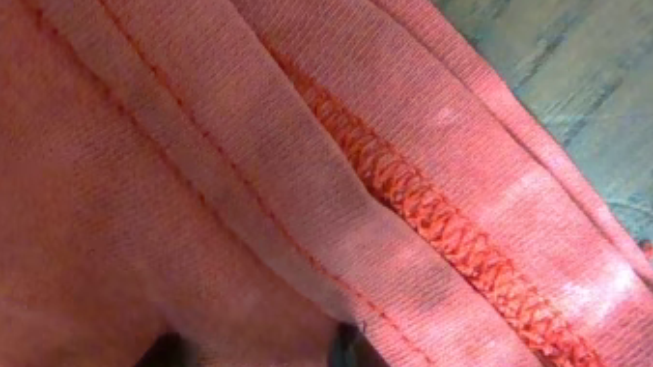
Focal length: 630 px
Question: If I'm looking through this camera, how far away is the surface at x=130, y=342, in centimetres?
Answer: 9.6 cm.

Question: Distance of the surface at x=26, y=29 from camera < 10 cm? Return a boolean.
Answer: True

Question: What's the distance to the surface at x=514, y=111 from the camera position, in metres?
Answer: 0.088 m.

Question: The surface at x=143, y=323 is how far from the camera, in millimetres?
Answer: 94 mm.

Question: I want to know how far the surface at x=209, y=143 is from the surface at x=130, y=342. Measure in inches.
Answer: 1.4 in.

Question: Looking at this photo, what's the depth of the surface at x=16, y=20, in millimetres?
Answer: 77 mm.

